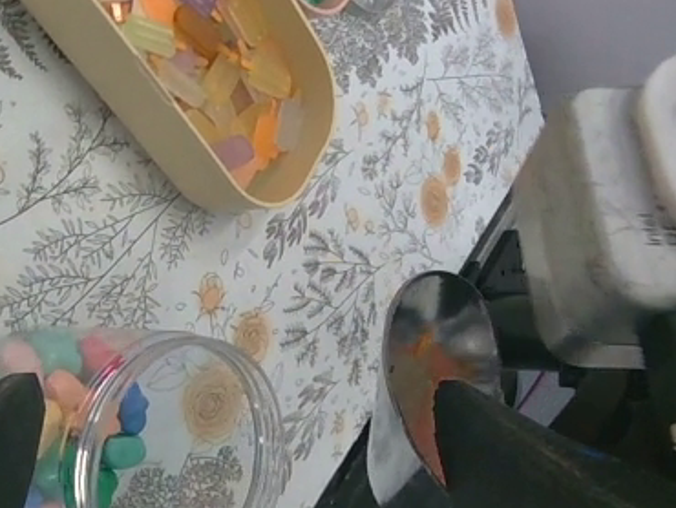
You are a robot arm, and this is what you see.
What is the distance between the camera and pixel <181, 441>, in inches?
About 13.3 in
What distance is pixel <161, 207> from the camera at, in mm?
About 337 mm
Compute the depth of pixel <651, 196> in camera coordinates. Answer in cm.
About 10.9 cm
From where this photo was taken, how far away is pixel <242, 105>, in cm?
About 35.5 cm
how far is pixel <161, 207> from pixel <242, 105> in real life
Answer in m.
About 0.065 m
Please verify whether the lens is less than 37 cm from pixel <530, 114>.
No
